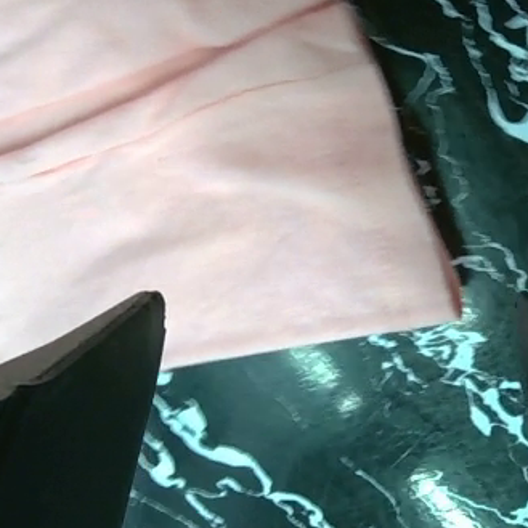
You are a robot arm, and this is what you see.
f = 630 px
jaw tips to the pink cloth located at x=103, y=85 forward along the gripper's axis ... 0.101 metres
